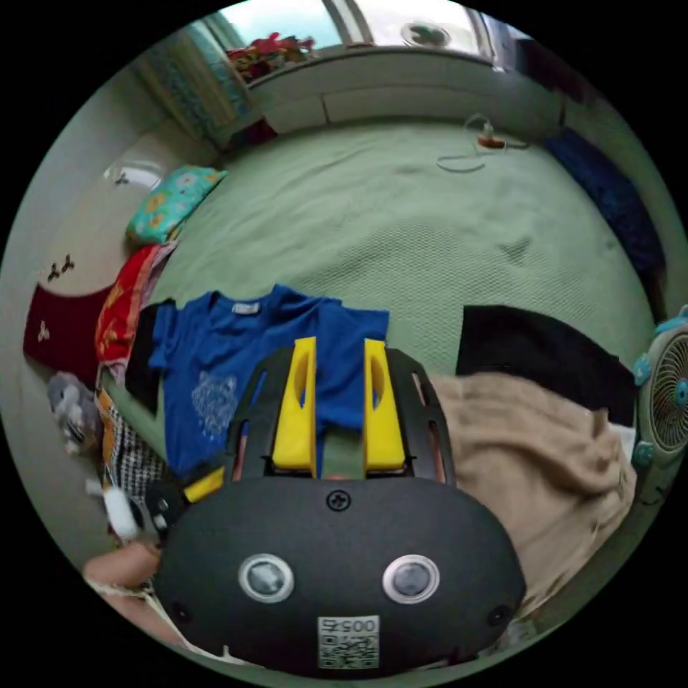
(1) Range to pixel (352, 356) in mm? Just the number.
Solution: 318
(2) Report the point-to-point distance between pixel (230, 358) and pixel (393, 228). Measure in mm. Just the number.
Solution: 447
(3) Compute the norm of the vector from pixel (187, 275) to pixel (239, 375). Measure in mm. Just the number.
Solution: 488
(4) At what distance from the camera does pixel (231, 245) appear in mm? Just the number.
Solution: 503
(5) Camera-to-pixel (360, 189) range in mm? Just the number.
Solution: 454
